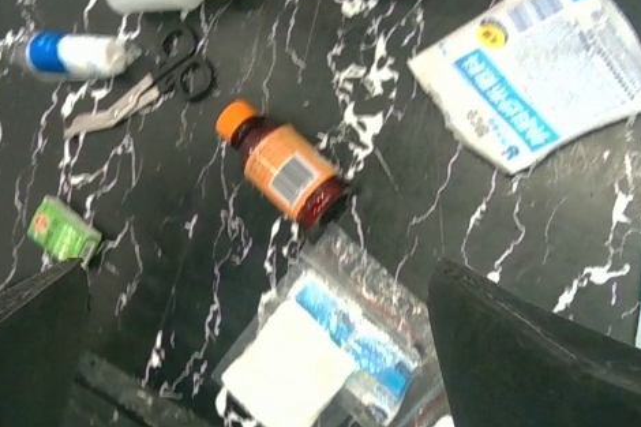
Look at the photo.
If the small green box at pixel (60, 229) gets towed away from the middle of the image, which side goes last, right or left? Right
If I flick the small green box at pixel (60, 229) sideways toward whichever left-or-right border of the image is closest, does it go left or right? Left
